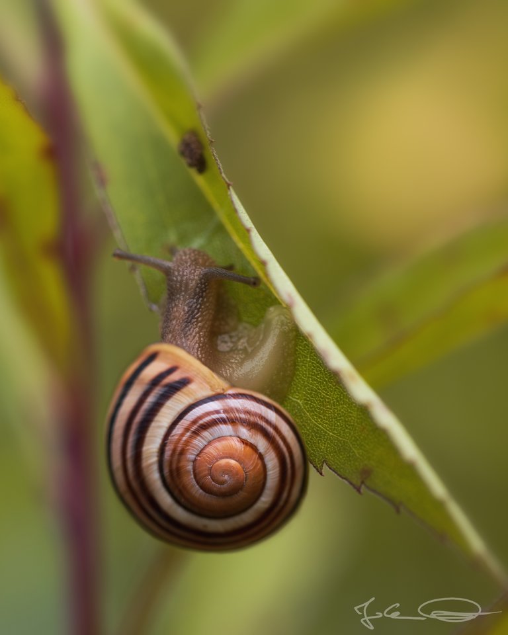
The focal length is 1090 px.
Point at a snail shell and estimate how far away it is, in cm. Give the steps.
Location: (201, 454)
Edges: (122, 381), (280, 524)
Span in pixels = √((280 - 122)² + (524 - 381)²) = 213 px
Real span ≈ 2.1 cm
Distance from the camera = focal length × real span / span in pixels = 1090 × 2.1 / 213 = 10.7 cm
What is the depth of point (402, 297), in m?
0.121
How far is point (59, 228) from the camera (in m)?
0.117
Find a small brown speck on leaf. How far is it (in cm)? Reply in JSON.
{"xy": [192, 151], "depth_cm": 10.0}
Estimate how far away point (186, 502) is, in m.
0.106
